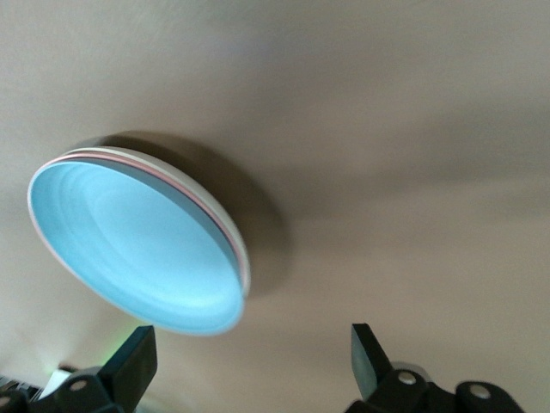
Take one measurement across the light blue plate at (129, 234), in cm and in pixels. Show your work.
Real size ≈ 19.6 cm
Opposite edges: (35, 175), (242, 310)
Apparent size = sqrt((242 - 35)^2 + (310 - 175)^2) = 247 px
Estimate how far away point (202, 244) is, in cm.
28.0
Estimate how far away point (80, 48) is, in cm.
22.5
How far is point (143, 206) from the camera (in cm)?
28.0
